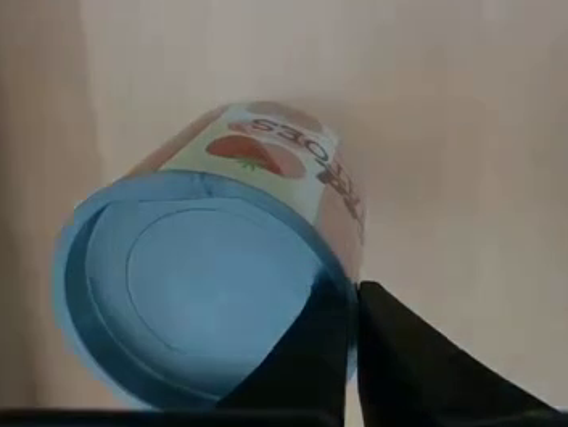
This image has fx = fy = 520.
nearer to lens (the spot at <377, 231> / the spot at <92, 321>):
the spot at <92, 321>
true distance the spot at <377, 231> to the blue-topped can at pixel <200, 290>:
8.7 cm
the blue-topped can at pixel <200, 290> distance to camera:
11.9 cm
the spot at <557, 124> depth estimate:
16.8 cm
